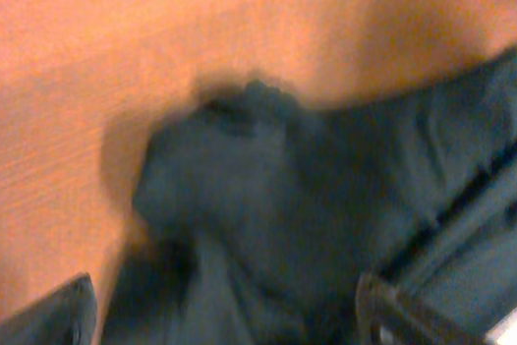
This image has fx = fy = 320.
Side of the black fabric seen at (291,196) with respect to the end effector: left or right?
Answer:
right
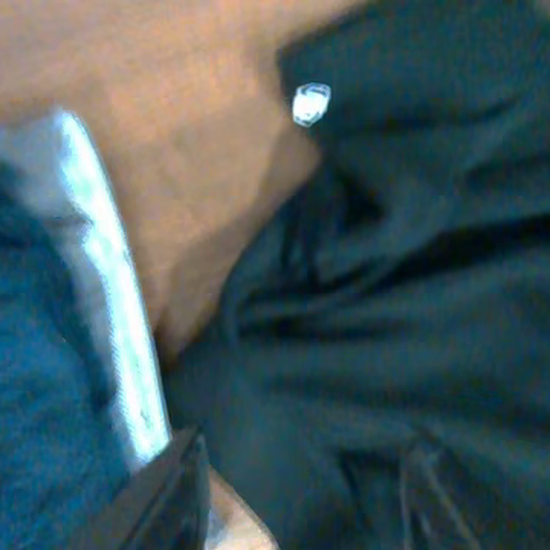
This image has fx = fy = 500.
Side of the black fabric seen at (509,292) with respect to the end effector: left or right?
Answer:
right
